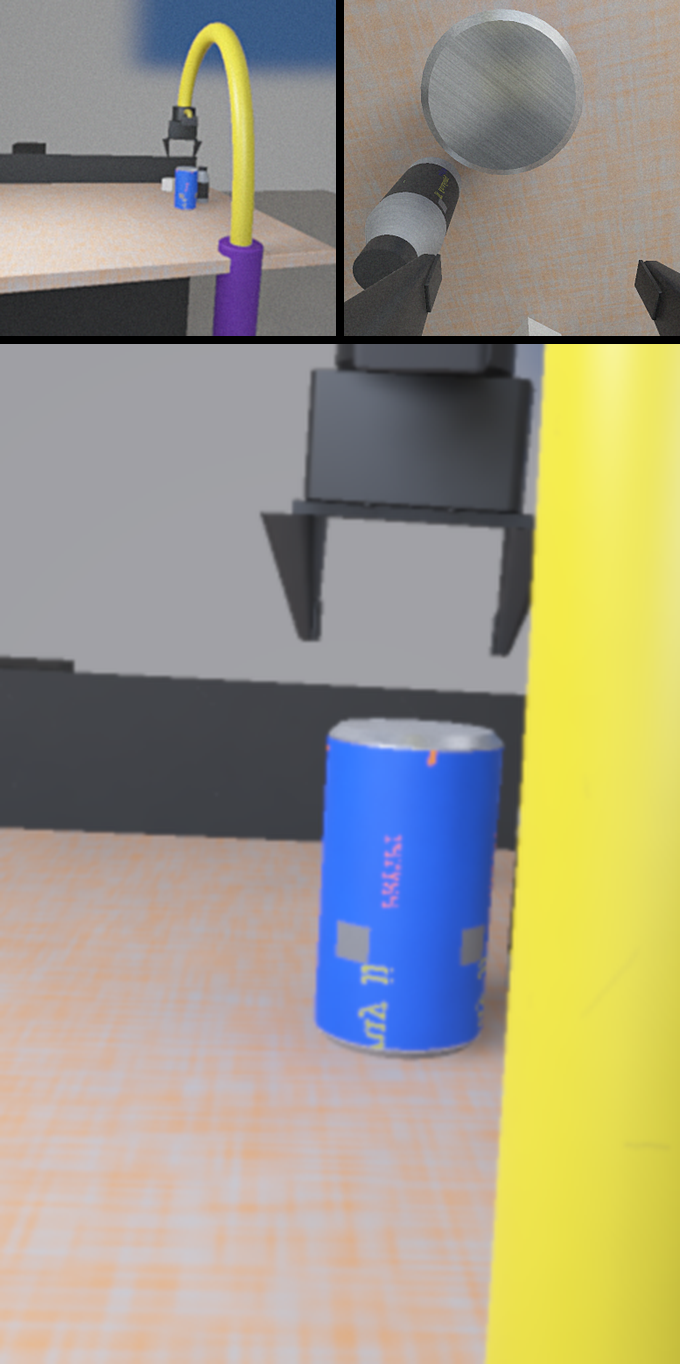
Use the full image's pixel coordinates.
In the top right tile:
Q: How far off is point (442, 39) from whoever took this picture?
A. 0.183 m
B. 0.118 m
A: B
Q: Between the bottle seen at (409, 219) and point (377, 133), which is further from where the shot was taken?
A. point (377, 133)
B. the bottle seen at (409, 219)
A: A
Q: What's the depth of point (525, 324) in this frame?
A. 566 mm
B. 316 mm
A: B
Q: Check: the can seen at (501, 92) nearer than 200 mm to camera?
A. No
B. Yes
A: B
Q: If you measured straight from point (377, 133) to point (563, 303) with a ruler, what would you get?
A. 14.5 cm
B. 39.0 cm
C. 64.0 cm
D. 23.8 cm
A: D
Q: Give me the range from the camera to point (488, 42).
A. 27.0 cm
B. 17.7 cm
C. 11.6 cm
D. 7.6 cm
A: C
